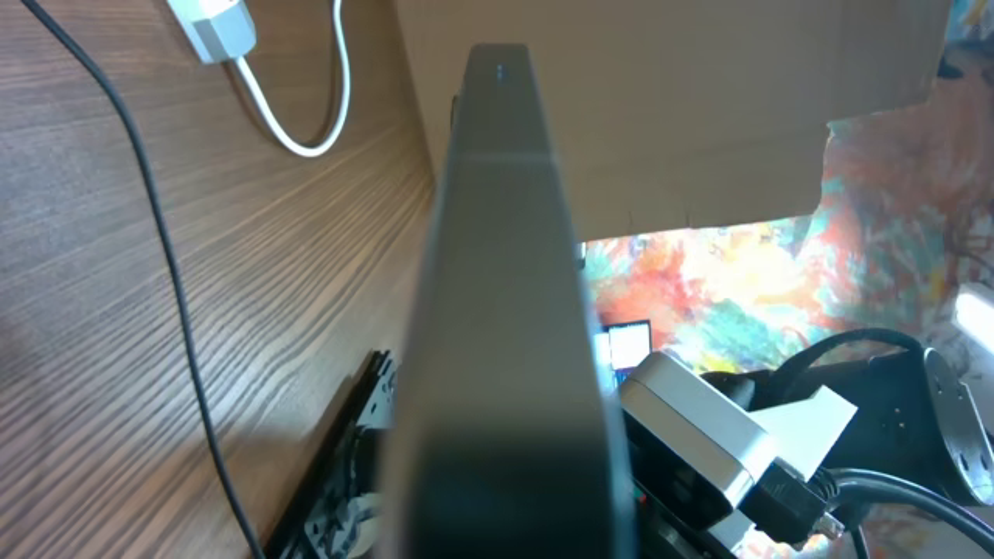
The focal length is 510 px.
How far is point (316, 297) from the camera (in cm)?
49.9
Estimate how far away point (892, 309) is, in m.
2.194
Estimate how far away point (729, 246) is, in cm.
222.0
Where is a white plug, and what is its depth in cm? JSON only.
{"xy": [212, 31], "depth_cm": 36.0}
